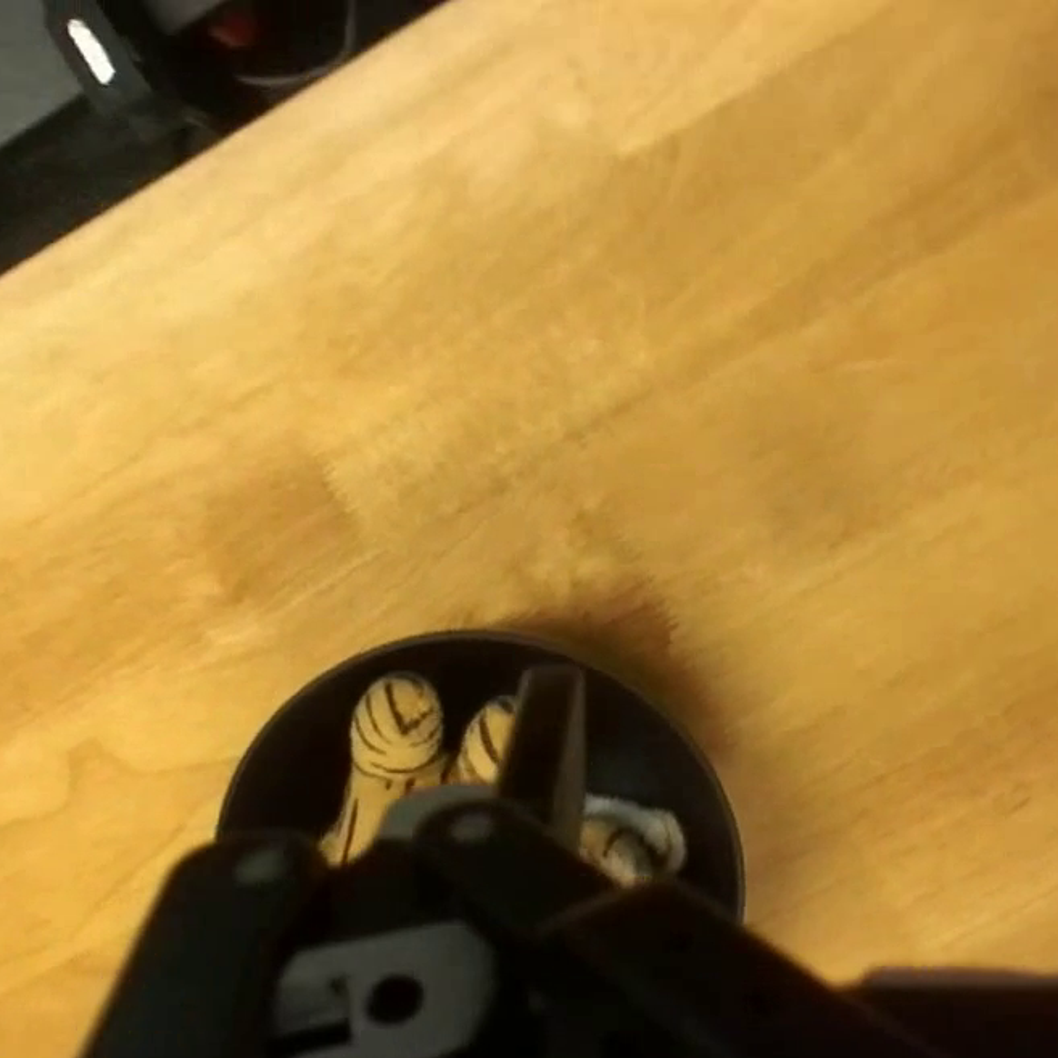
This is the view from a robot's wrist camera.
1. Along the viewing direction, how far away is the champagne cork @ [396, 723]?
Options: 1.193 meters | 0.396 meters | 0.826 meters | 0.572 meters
0.396 meters
